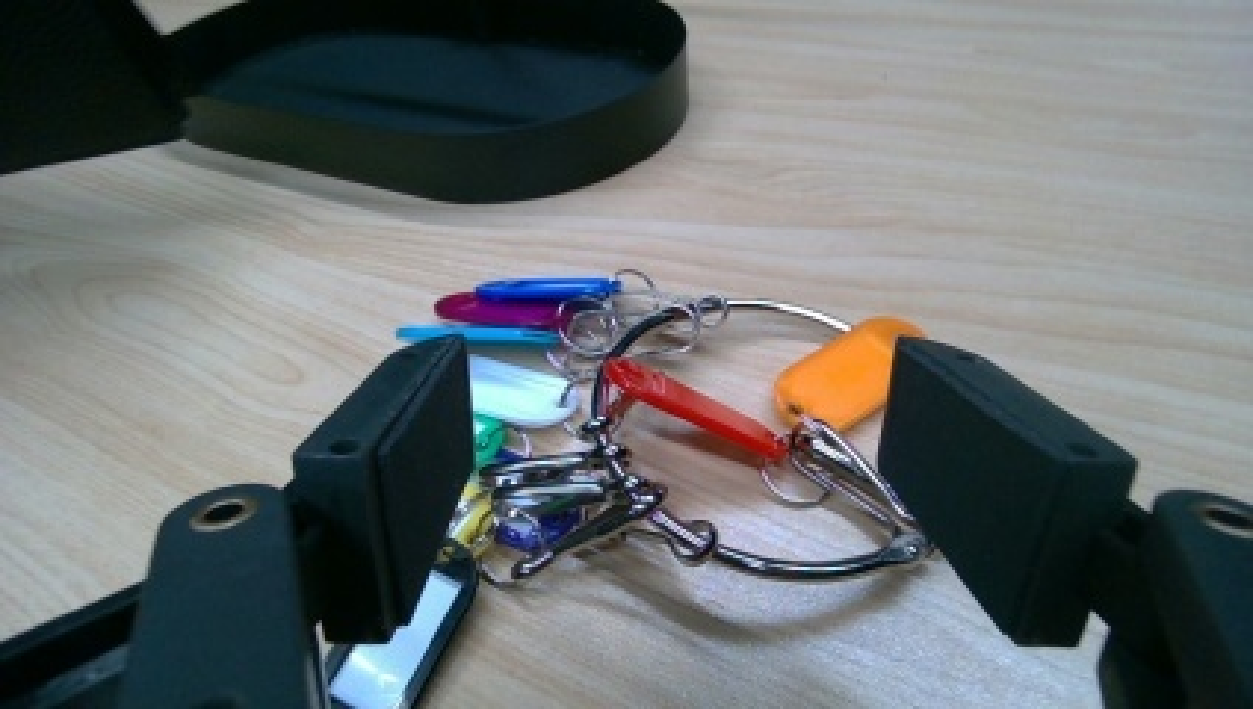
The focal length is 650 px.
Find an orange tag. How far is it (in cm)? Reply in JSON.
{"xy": [831, 388], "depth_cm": 16.0}
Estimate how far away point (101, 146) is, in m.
0.223
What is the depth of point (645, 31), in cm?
31.7
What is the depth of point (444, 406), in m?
0.090
